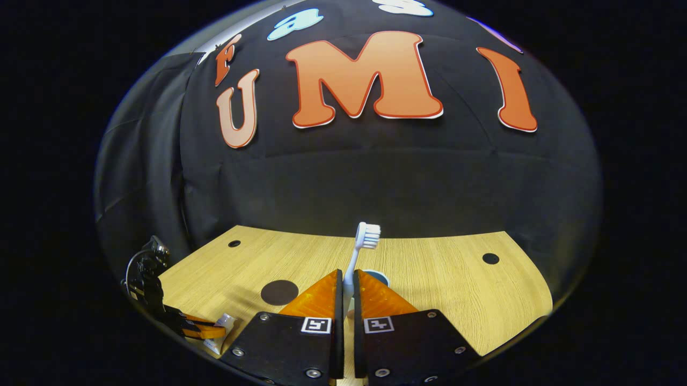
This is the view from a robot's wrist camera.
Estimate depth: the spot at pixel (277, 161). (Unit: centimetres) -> About 48.4 cm
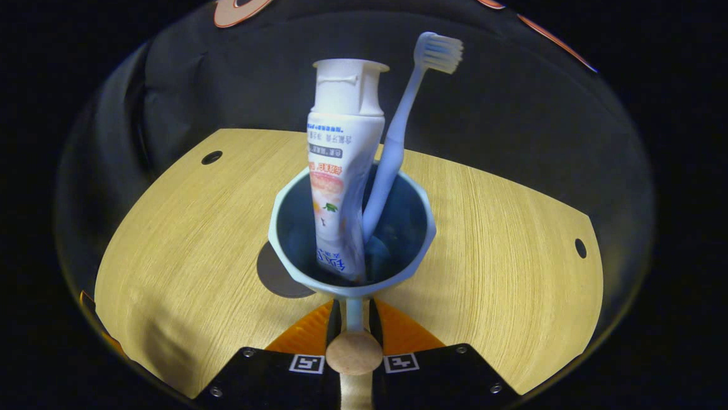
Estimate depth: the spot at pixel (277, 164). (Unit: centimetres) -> About 28.2 cm
